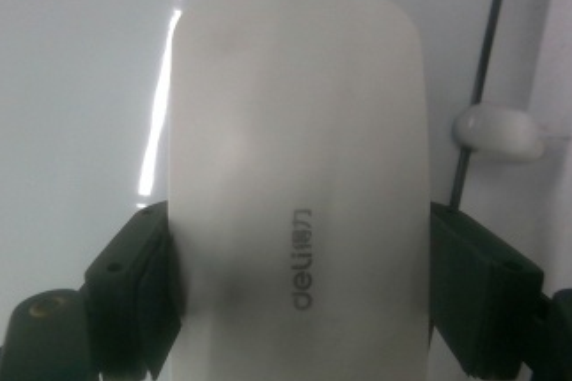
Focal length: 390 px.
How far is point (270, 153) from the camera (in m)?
0.086
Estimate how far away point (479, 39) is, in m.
0.122
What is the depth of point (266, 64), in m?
0.087
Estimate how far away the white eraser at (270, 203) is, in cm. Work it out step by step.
Real size ≈ 5.8 cm
Endpoints: (170, 203), (429, 203)
Size in pixels = 429 - 170 = 259 px
Distance = focal length * real size / size in pixels = 390 * 5.8 / 259 = 8.7 cm
